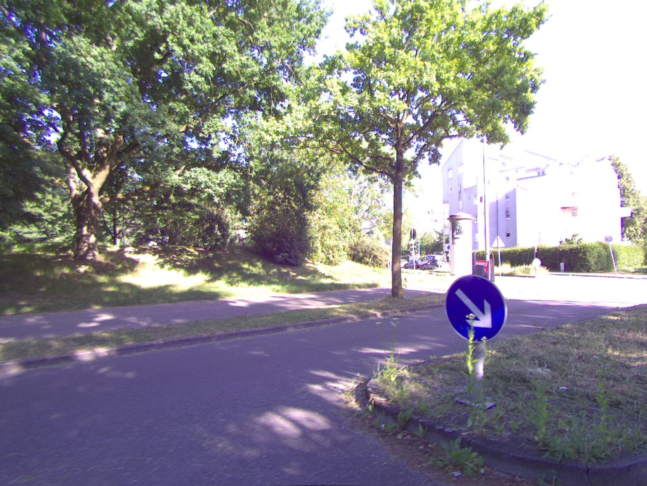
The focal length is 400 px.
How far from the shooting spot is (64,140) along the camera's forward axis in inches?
608

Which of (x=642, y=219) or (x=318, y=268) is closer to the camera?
(x=318, y=268)

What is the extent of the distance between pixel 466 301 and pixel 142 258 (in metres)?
19.1

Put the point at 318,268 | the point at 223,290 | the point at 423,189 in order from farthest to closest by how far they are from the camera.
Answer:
the point at 423,189
the point at 318,268
the point at 223,290

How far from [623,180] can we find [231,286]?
88.8m

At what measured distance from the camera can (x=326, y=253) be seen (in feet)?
92.5

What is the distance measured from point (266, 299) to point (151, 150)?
599 cm

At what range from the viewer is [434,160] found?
16.8 meters

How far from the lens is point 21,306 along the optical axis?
11.6 meters

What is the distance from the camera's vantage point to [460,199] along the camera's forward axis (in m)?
64.7

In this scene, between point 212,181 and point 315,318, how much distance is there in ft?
24.9

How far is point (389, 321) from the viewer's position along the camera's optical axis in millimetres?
10253

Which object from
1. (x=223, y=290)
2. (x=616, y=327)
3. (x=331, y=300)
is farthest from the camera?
(x=223, y=290)

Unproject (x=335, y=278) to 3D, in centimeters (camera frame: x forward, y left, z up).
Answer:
(2188, -64, -188)

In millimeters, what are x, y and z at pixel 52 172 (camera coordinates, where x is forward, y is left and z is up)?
(10222, 7005, 1742)

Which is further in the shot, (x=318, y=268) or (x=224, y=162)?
(x=318, y=268)

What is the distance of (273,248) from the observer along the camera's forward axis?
25.3 meters

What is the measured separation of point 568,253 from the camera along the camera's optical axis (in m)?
39.3

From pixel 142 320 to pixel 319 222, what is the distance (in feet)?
52.8

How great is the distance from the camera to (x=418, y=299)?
523 inches

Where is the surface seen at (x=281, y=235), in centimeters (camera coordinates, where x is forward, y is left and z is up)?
(2446, 258, 46)

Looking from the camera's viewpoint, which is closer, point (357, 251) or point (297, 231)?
point (297, 231)

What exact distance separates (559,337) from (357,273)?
19.3 metres
